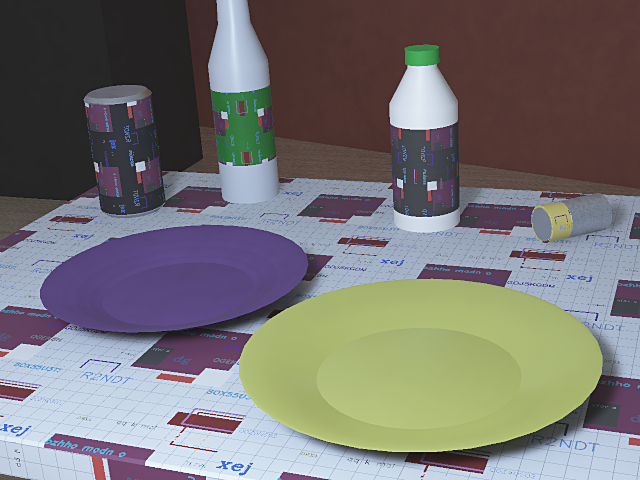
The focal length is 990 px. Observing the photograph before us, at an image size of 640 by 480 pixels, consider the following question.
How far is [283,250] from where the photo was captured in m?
0.83

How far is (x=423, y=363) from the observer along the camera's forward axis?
2.174 ft

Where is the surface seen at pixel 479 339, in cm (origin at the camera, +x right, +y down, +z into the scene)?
(11.1, 6.9, 68.9)

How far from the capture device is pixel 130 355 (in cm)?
71.1

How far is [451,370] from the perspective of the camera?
0.65m

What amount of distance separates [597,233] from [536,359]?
10.06 inches

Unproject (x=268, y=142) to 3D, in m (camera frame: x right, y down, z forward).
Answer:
(-0.052, -0.098, 0.996)

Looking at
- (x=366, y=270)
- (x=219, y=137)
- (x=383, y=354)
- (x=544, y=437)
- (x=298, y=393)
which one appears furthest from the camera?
(x=219, y=137)

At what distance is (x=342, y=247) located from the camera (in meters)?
0.88

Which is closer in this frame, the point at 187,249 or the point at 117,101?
the point at 187,249

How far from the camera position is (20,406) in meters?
0.65

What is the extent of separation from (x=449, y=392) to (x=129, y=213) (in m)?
0.47

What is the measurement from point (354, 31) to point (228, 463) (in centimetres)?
358.5

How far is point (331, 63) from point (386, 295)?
349.3 cm

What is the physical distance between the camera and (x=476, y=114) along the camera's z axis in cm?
380.1

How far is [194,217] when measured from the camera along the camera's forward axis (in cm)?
97.8

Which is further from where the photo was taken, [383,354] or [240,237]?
[240,237]
